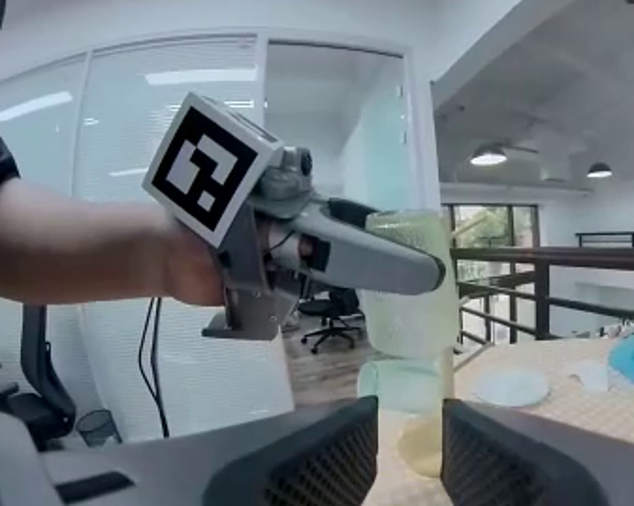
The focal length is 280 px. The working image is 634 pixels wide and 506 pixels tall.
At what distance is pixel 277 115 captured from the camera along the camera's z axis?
1784 mm

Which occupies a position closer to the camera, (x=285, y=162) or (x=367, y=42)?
(x=285, y=162)

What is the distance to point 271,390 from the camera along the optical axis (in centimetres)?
163.4

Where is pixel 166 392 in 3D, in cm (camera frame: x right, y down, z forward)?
(-92.1, 78.1, 159.1)

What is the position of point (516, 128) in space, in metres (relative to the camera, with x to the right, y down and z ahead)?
(3.436, -2.367, 4.064)

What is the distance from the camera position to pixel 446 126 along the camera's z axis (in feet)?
14.431

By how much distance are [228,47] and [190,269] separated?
1.934 m

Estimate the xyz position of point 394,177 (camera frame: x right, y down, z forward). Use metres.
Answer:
(0.516, -0.534, 1.912)

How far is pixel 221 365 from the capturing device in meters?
1.613

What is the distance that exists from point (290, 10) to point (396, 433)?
7.387 ft

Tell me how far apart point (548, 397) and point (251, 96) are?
6.208 ft

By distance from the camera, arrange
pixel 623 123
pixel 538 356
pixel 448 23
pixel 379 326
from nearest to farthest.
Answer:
pixel 379 326 → pixel 538 356 → pixel 448 23 → pixel 623 123

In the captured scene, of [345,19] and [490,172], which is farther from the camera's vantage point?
[490,172]

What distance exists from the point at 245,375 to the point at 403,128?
5.926 ft

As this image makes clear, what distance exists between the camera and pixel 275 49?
1.693 meters

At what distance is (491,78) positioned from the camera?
3283 millimetres

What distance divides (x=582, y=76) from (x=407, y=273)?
201.23 inches

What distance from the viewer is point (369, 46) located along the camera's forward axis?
1.643m

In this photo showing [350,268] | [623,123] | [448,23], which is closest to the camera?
[350,268]

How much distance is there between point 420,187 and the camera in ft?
5.490

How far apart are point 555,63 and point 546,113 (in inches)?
61.93

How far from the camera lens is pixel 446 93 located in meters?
1.780
